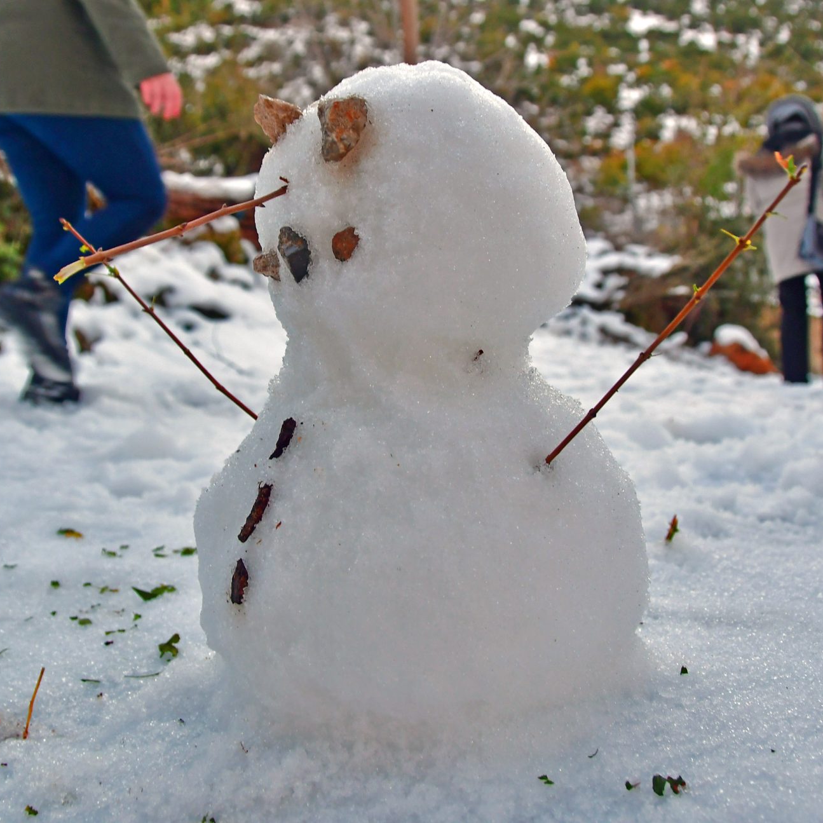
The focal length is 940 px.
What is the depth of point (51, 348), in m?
2.10
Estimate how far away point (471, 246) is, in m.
0.86
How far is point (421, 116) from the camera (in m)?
0.86
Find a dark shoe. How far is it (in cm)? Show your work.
Location: (33, 323)
Opposite edges: (13, 283), (76, 389)
Apparent size = √((76 - 13)² + (389 - 283)²) = 123 px
Real size ≈ 27.0 cm
Depth = focal length · real size / apparent size = 940 · 27.0 / 123 = 206.3 cm
